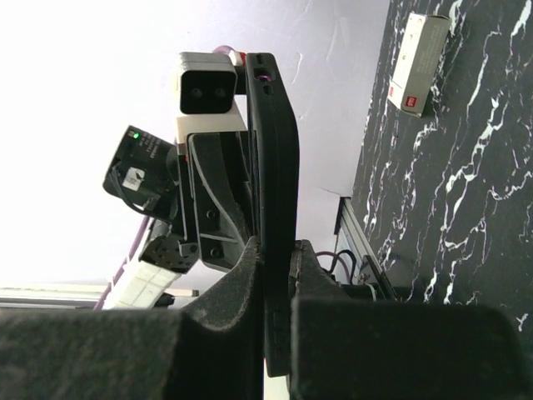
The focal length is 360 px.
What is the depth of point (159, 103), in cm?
69.5
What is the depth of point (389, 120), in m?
0.581
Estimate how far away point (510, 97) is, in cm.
30.3
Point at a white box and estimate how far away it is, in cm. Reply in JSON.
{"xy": [426, 31], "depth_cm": 41.2}
